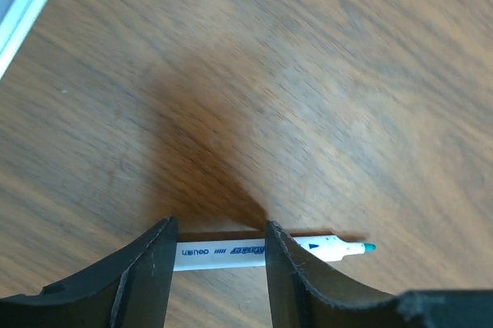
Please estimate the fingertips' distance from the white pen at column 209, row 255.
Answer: 1.5 cm
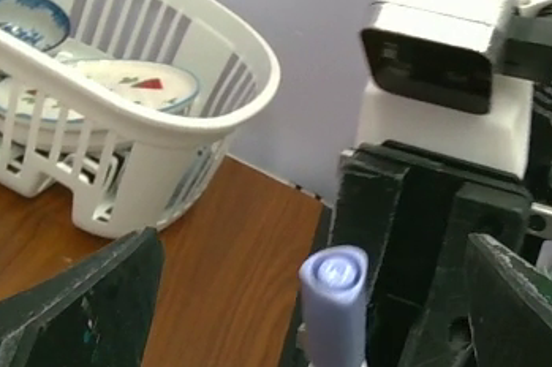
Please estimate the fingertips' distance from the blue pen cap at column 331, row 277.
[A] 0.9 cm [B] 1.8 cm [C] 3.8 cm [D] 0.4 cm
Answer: [C]
